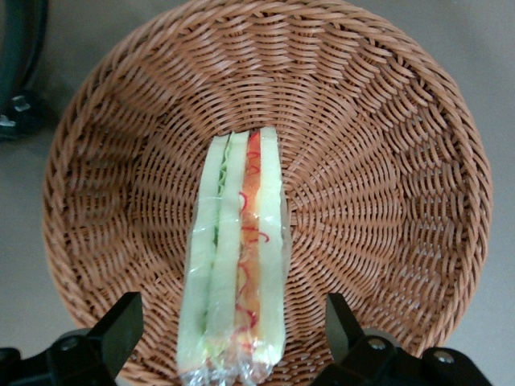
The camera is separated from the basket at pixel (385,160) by 24.0 cm.
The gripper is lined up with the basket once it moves 11.0 cm to the right and 6.7 cm up.
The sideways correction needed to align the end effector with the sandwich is 0.2 cm to the right.
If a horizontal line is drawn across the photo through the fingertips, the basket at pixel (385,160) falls above it.
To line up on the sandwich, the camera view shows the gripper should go up.
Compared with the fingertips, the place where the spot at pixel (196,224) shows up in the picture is higher.
